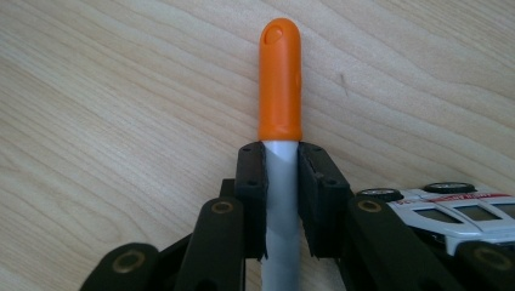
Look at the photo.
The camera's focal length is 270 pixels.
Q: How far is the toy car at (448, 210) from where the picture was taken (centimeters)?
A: 7.1 cm.
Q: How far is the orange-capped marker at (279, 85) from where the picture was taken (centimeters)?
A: 8.4 cm.
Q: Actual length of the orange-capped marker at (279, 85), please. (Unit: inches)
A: Roughly 1.5 in at its longest.
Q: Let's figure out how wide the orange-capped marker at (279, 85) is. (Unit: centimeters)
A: 1.4 cm or so.
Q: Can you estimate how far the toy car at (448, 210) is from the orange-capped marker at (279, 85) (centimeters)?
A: Roughly 5.9 cm.
